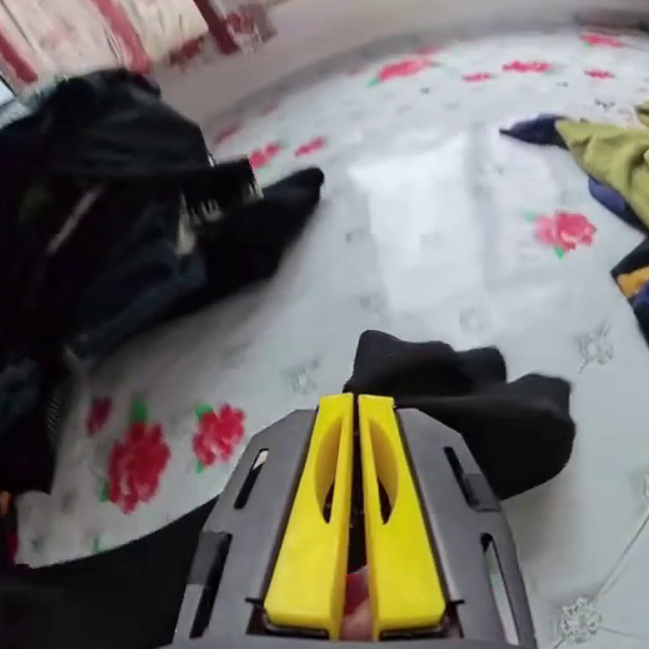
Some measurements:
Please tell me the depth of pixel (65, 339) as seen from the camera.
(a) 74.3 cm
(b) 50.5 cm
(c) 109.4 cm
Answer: (b) 50.5 cm
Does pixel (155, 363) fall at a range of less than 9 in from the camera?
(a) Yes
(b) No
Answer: (b) No
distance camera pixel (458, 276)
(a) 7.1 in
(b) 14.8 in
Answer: (b) 14.8 in
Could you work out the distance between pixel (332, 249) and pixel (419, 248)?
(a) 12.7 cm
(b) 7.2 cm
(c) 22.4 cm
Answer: (a) 12.7 cm
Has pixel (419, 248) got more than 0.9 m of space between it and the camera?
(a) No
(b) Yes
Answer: (a) No
